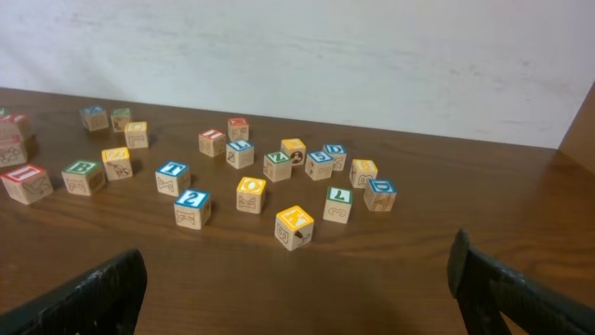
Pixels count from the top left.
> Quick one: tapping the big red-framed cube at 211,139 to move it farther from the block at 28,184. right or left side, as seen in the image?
left
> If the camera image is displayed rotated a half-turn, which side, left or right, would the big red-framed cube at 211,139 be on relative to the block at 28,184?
left
